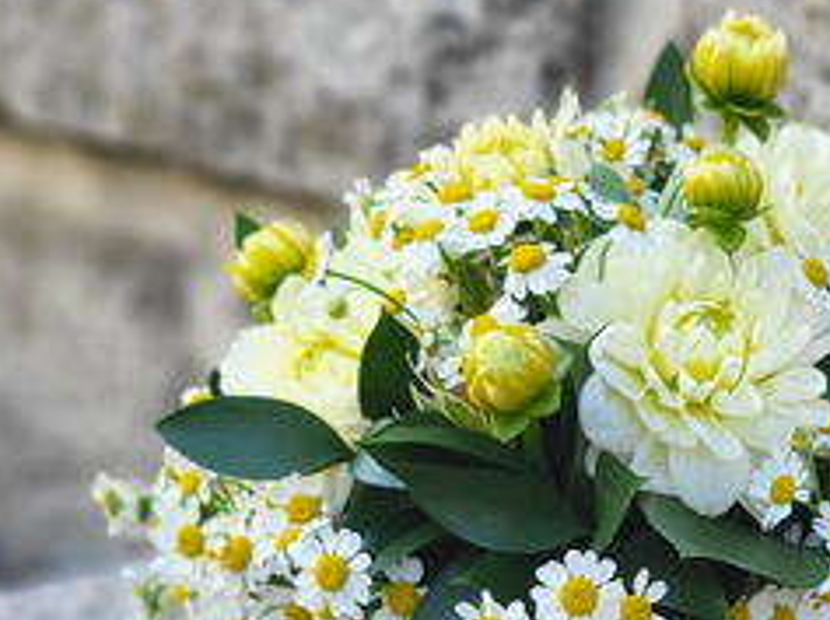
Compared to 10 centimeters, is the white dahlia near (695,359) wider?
No
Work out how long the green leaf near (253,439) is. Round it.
5 centimeters
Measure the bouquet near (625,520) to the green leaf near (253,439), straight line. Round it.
11 centimeters
